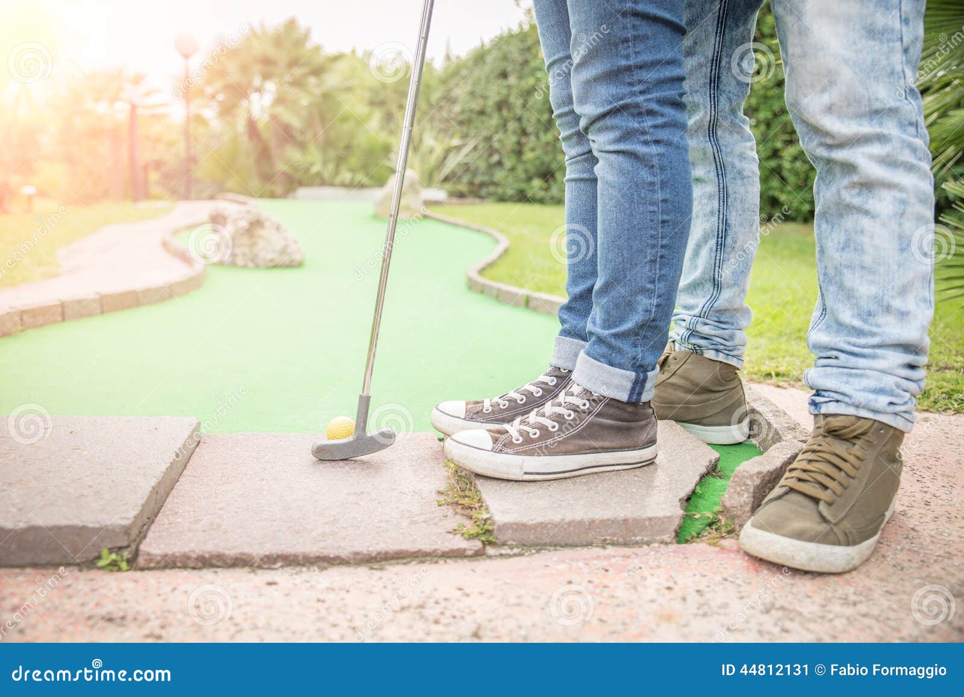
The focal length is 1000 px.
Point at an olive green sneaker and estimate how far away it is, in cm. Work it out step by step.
Position in the image: (830, 497)
Edge pixels: (776, 562), (888, 425)
Span in pixels = sqrt((888 - 776)^2 + (562 - 425)^2) = 177 px
Actual span ≈ 20.3 cm
Distance from the camera = focal length * actual span / span in pixels = 1000 * 20.3 / 177 = 114.7 cm
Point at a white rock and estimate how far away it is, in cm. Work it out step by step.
Position in the image: (255, 239)
Edge pixels: (210, 216), (303, 262)
Span in pixels = sqrt((303 - 210)^2 + (262 - 216)^2) = 104 px
Actual span ≈ 36.9 cm
Distance from the camera = focal length * actual span / span in pixels = 1000 * 36.9 / 104 = 354.8 cm
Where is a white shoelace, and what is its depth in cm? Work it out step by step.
Position in the image: (547, 414)
Edge pixels: (509, 434), (595, 393)
Span in pixels = sqrt((595 - 509)^2 + (434 - 393)^2) = 95 px
Actual span ≈ 12.6 cm
Distance from the camera = focal length * actual span / span in pixels = 1000 * 12.6 / 95 = 132.6 cm
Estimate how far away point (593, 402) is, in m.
1.303
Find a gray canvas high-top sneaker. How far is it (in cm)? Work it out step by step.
Position in the image: (562, 439)
Edge pixels: (446, 454), (655, 425)
Span in pixels = sqrt((655 - 446)^2 + (454 - 425)^2) = 211 px
Actual span ≈ 27.4 cm
Distance from the camera = focal length * actual span / span in pixels = 1000 * 27.4 / 211 = 129.9 cm
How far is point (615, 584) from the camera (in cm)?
108.5
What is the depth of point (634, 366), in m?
1.280
